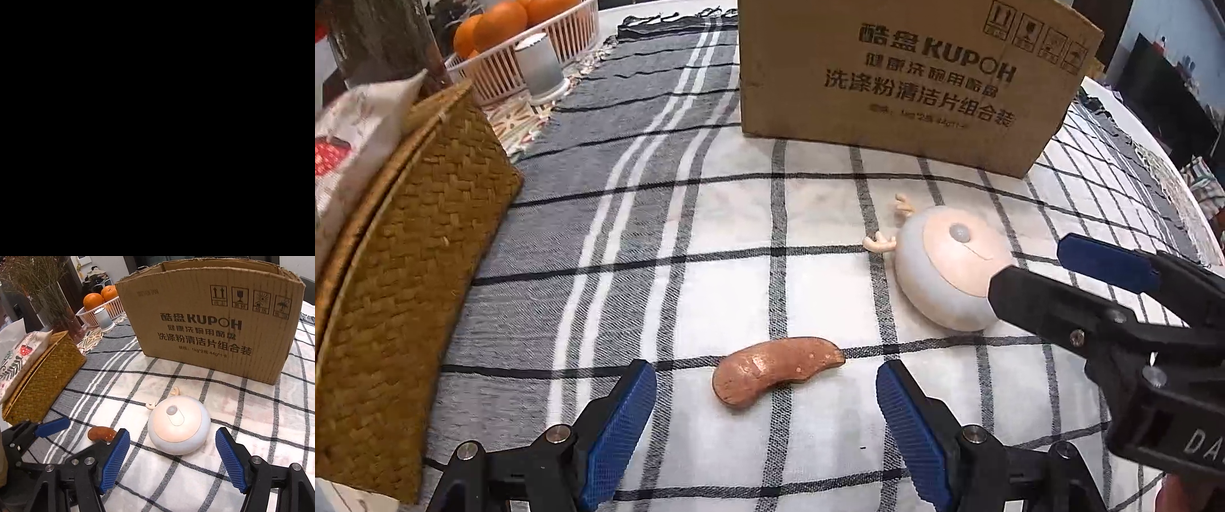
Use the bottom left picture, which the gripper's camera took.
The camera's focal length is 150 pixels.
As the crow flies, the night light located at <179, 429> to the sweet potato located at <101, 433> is 0.112 m.
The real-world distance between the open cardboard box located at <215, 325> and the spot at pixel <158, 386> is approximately 0.121 m.
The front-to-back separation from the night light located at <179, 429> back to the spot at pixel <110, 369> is 0.151 m.
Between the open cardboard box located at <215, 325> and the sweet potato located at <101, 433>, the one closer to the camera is the open cardboard box.
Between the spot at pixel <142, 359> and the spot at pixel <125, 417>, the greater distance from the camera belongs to the spot at pixel <142, 359>.
